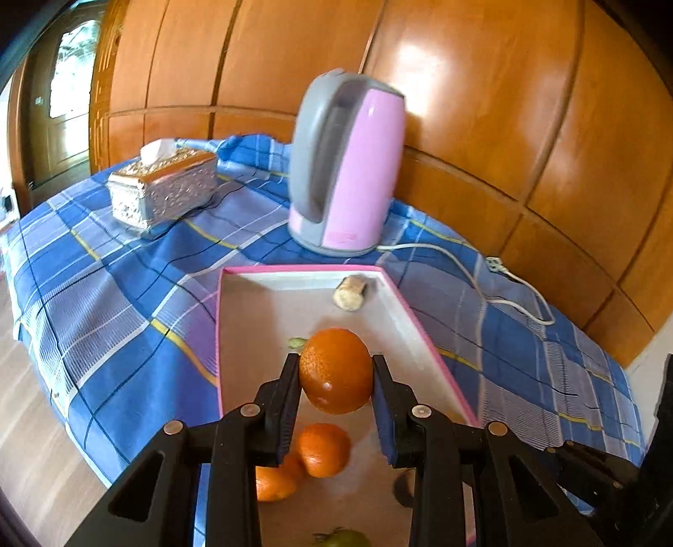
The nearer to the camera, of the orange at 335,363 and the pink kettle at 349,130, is the orange.
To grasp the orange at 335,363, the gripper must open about 3.1 centimeters.
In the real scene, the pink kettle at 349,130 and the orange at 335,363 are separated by 25.3 centimeters, point to point.
